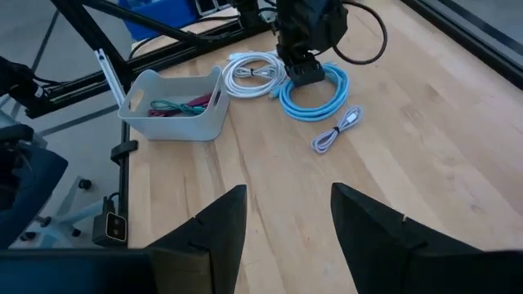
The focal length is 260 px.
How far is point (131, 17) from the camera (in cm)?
59.1
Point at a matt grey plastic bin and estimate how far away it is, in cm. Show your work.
Position in the image: (198, 127)
Edges: (120, 108), (229, 102)
Size in the image = sqrt((229 - 120)^2 + (108 - 102)^2) = 109 px
Actual size ≈ 21.9 cm
Depth = focal length * actual size / size in the image = 260 * 21.9 / 109 = 52.2 cm
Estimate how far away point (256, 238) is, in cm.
40.4
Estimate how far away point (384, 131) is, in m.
0.460
